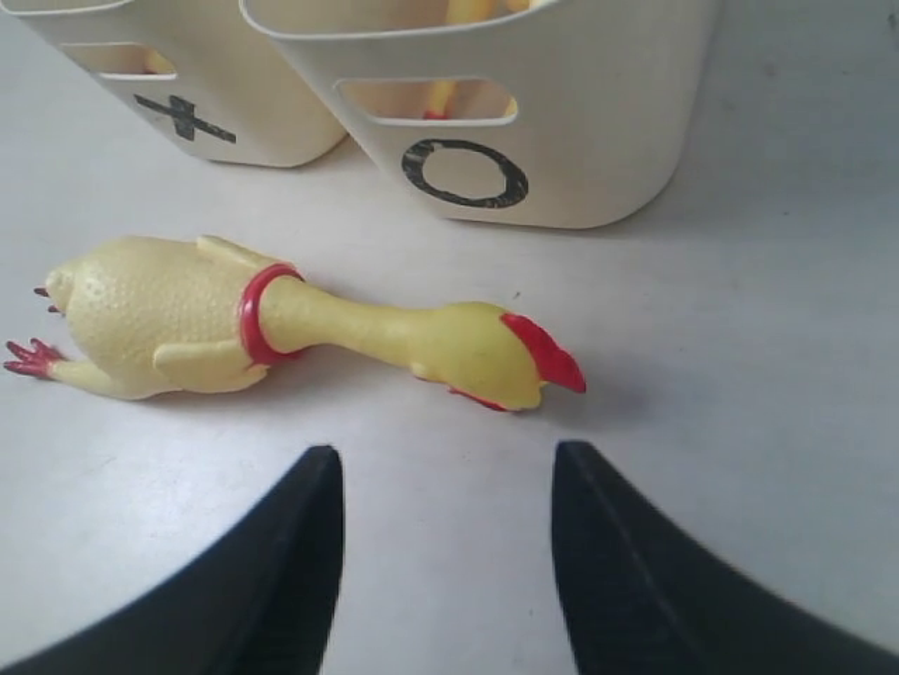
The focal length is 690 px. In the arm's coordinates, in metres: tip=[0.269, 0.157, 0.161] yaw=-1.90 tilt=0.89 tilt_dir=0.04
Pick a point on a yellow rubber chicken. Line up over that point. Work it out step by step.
Yellow rubber chicken: pixel (438, 101)
Spot straight below the gripper: (621, 584)
Gap right in the image ~ -0.069 m
Gap up in the image ~ 0.244 m
Image right, in the arm's axes = (cos(yaw), sin(yaw)) = (cos(-1.90), sin(-1.90)) = (-0.323, -0.946)
Image up, in the arm's axes = (-sin(yaw), cos(yaw)) = (0.946, -0.323)
Move = gap right * image right + gap up * image up = -0.069 * (-0.323, -0.946) + 0.244 * (0.946, -0.323) = (0.253, -0.014) m
New position = tip + move = (0.269, 0.157) + (0.253, -0.014) = (0.522, 0.143) m
Length of the move = sqrt(0.253**2 + (-0.014)**2) = 0.253 m
Lined up before moving (within 0.02 m)? 0.253 >= 0.02, so no
